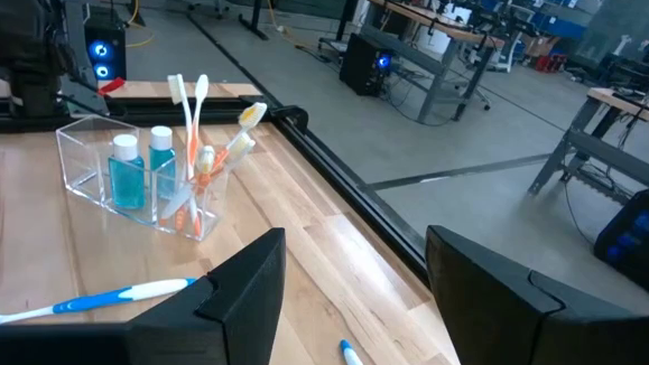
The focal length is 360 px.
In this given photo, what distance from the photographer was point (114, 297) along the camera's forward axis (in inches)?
13.09

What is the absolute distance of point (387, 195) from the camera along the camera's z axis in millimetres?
2226

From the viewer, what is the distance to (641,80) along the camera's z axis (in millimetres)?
2489

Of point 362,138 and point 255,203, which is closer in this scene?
point 255,203

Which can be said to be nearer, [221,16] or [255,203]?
[255,203]

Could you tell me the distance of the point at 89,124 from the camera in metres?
0.538

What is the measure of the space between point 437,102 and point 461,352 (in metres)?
3.618

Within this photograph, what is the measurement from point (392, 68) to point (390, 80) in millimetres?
273

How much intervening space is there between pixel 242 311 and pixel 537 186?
313.7 cm

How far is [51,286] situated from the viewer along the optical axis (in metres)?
0.332

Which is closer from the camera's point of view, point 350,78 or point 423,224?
point 423,224

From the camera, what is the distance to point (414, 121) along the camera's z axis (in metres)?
3.378

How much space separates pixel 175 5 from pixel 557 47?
5.511 m

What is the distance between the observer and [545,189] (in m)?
2.841

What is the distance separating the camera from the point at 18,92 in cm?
48.4

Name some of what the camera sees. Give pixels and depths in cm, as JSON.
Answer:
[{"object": "mouthwash bottle", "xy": [124, 170], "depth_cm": 39.3}]

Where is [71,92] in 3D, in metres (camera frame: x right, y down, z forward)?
(-0.366, -0.130, 0.526)

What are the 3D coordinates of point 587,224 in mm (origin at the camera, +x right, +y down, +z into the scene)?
(1872, 298, 2551)
